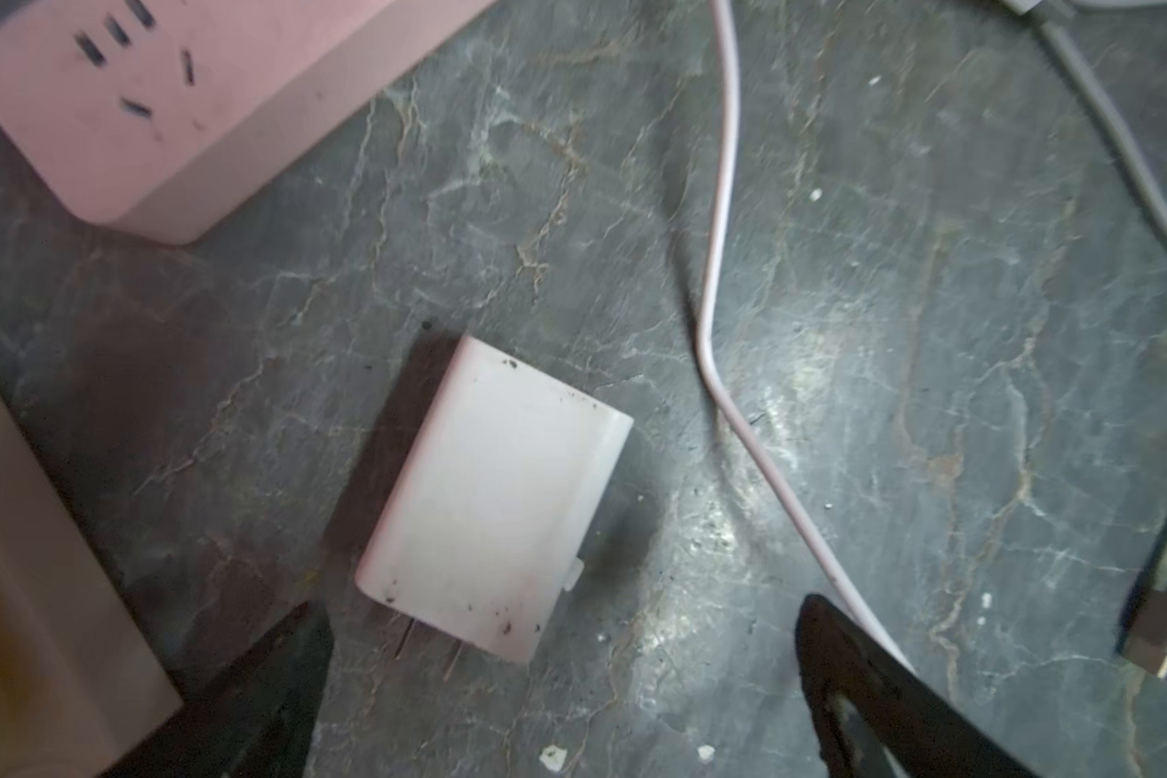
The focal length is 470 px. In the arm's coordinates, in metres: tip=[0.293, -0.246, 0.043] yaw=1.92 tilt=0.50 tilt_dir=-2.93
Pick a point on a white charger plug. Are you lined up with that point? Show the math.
White charger plug: at (498, 498)
Going straight down, the gripper lands at: (557, 586)
Error right in the picture ≈ -0.013 m
Error up in the picture ≈ 0.020 m
Picture right, in the arm's axes = (cos(yaw), sin(yaw)) = (cos(1.92), sin(1.92)) = (-0.342, 0.940)
Picture up, in the arm's axes = (-sin(yaw), cos(yaw)) = (-0.940, -0.342)
Move = error right × picture right + error up × picture up = -0.013 × (-0.342, 0.940) + 0.020 × (-0.940, -0.342) = (-0.014, -0.019) m
Goal = tip + move = (0.293, -0.246) + (-0.014, -0.019) = (0.279, -0.265) m
Length of the move = √((-0.014)² + (-0.019)²) = 0.024 m
Lined up (within 0.02 m)? 0.024 ≥ 0.02, so no
